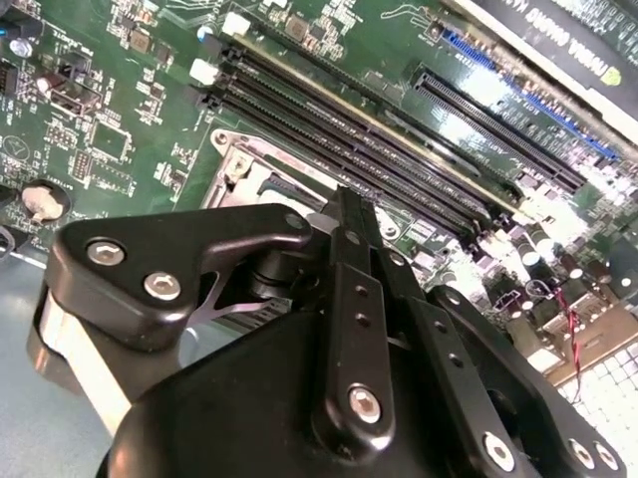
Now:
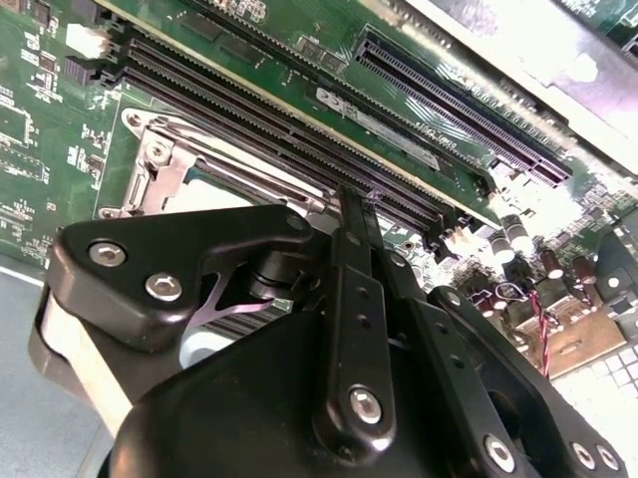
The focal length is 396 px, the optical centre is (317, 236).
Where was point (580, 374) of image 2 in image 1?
[605, 364]
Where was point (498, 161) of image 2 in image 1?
[524, 174]
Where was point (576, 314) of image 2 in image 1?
[596, 311]
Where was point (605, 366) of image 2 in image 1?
[627, 354]
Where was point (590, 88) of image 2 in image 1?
[618, 90]
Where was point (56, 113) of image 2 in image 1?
[154, 133]
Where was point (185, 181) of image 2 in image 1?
[259, 193]
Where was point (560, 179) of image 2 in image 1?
[577, 186]
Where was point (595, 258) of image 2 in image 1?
[607, 263]
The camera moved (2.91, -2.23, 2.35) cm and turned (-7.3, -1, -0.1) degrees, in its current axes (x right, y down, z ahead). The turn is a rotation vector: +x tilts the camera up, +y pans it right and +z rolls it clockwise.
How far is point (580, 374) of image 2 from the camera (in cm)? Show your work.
In image 1: (605, 364)
Lens distortion: small
With the camera's turn undone = (605, 364) rotated by (7.3, 1, 0.1) degrees = (606, 312)
Disparity in y = 312 - 374 = -62 px
Pixels from centre = 312 - 236 = 76 px
Depth = (focal length · move down - pixels from centre · move ahead) / disparity = (396 · (-2.23) - 76 · 2.35) / (-62) = (-883.08 - 178.6) / (-62) = -1061.68 / (-62) = 17.1 cm
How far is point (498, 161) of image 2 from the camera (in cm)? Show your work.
In image 1: (524, 174)
Lens distortion: small
With the camera's turn undone = (524, 174) rotated by (7.3, 1, 0.1) degrees = (539, 120)
Disparity in x = 539 - 498 = 41 px
Pixels from centre = 539 - 317 = 222 px
Depth = (focal length · move right - pixels from centre · move ahead) / disparity = (396 · 2.91 - 222 · 2.35) / 41 = (1152.36 - 521.7) / 41 = 630.66 / 41 = 15.4 cm
